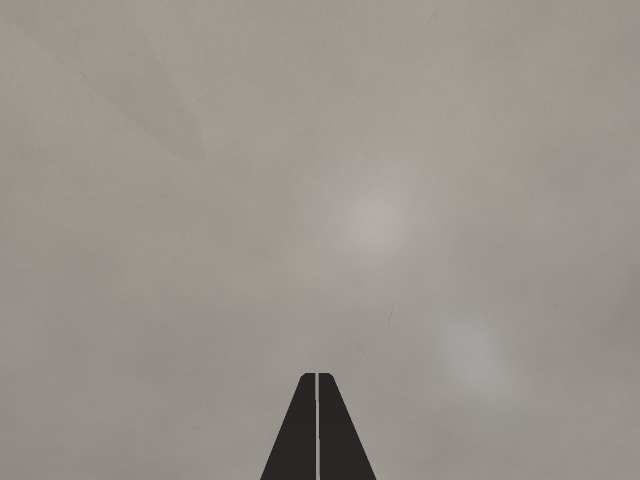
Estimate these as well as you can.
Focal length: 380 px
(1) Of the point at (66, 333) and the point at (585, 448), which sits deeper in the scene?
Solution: point at (585, 448)
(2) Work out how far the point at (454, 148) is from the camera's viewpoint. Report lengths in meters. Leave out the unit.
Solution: 0.108
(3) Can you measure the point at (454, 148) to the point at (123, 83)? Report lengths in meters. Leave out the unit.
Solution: 0.089
